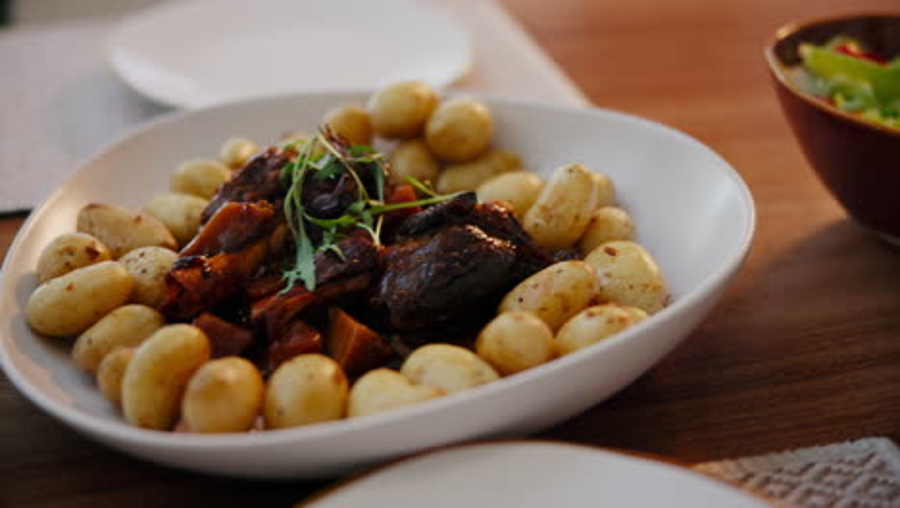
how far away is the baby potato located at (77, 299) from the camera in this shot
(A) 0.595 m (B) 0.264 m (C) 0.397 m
A
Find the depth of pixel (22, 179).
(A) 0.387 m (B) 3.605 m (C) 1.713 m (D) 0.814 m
D
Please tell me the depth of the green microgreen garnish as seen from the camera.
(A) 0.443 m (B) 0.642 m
B
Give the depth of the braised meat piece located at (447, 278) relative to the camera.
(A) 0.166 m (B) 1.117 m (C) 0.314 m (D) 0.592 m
D
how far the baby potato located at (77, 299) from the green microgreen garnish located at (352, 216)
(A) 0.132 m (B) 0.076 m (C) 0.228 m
A
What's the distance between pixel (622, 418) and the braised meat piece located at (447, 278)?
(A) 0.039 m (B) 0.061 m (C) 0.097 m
C
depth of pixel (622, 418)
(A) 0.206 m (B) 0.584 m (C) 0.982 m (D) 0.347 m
B
